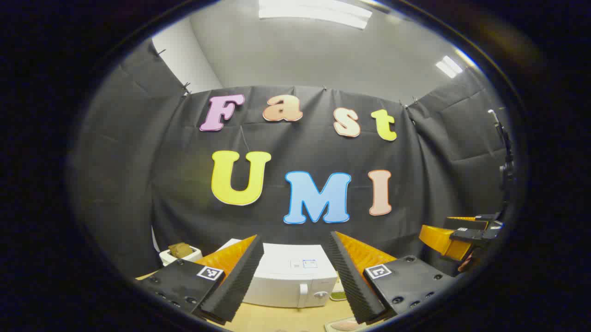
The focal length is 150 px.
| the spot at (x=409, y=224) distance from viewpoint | 0.68 m |
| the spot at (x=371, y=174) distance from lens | 0.80 m |
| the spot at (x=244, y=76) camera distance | 2.08 m |
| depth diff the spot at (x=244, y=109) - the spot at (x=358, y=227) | 0.18 m |
